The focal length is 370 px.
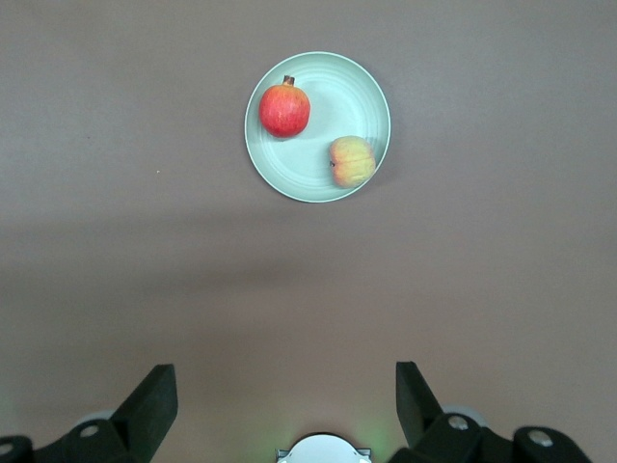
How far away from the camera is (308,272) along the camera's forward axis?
2.073ft

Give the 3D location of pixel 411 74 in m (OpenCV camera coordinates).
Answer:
(0.152, -0.240, 0.564)

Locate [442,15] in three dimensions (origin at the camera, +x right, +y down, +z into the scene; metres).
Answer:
(0.195, -0.320, 0.545)

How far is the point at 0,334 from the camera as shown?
2.254 ft

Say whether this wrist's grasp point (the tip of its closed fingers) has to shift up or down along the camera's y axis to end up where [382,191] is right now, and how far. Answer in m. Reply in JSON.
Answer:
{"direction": "up", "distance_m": 0.127}

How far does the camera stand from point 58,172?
62.1 centimetres

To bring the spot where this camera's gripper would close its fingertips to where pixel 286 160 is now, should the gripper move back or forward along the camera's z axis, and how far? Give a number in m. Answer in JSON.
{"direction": "forward", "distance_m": 0.432}

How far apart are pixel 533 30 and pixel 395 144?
0.832 ft

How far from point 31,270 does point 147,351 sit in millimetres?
250

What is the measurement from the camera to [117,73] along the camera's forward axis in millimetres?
585

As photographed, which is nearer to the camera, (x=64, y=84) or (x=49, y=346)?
(x=64, y=84)

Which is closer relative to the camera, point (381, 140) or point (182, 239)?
point (381, 140)

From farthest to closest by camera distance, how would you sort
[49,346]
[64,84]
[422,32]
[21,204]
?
[49,346]
[21,204]
[64,84]
[422,32]

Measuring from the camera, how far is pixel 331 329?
0.649 m

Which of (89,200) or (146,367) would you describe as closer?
(89,200)

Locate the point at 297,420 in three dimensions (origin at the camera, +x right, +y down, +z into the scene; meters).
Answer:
(-0.025, 0.346, 0.687)

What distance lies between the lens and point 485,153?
58.0 cm

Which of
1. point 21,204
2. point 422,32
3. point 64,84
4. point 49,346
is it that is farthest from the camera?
point 49,346

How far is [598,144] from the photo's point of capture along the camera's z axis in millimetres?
568

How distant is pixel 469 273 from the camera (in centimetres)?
61.8

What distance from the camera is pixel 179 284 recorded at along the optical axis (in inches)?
25.53

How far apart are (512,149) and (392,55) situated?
0.774 feet

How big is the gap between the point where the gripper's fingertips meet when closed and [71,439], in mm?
84

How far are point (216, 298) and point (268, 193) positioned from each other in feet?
0.677

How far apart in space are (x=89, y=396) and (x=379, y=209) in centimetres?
64.5

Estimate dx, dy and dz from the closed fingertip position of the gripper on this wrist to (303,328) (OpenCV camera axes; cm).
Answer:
(-0.3, 10.7, 48.7)

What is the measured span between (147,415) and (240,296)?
53.0cm
